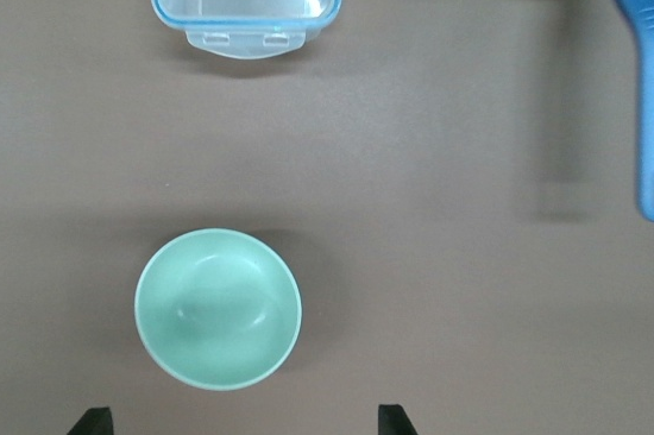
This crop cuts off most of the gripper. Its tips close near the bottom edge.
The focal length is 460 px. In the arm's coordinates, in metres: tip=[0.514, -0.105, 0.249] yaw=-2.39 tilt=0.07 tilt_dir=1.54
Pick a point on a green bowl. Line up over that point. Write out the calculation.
Green bowl: at (219, 308)
Spot straight below the gripper: (275, 272)
Offset right in the image ≈ -0.052 m
Offset up in the image ≈ -0.039 m
Image right, in the arm's axes = (cos(yaw), sin(yaw)) = (cos(-2.39), sin(-2.39)) = (-0.731, -0.683)
Image up, in the arm's axes = (-sin(yaw), cos(yaw)) = (0.683, -0.731)
Move = offset right × image right + offset up × image up = -0.052 × (-0.731, -0.683) + (-0.039) × (0.683, -0.731) = (0.011, 0.064) m
Goal = tip + move = (0.514, -0.105) + (0.011, 0.064) = (0.525, -0.041) m
Length of the move = √(0.011² + 0.064²) = 0.065 m
Already lined up (within 0.02 m)? 0.065 ≥ 0.02, so no
